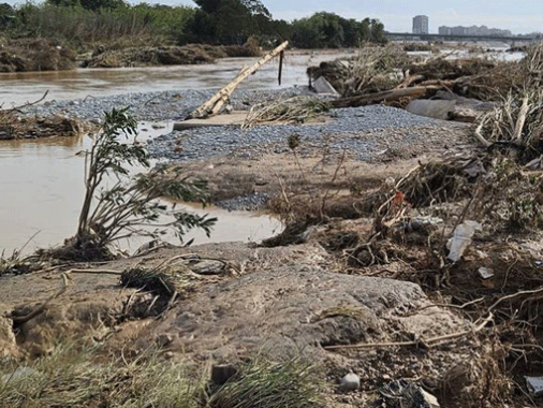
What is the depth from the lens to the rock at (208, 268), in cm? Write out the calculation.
Edges: (190, 268), (226, 268)
True span across the view ≈ 22.4 cm
Span in pixels = 226 − 190 = 36 px
Focal length ≈ 700 px
Depth = focal length × true span ÷ span in pixels = 700 × 22.4 ÷ 36 = 435.6 cm
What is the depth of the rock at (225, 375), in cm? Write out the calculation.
Edges: (211, 371), (237, 371)
True span across the view ≈ 10.7 cm
Span in pixels = 237 − 211 = 26 px
Depth = focal length × true span ÷ span in pixels = 700 × 10.7 ÷ 26 = 288.1 cm
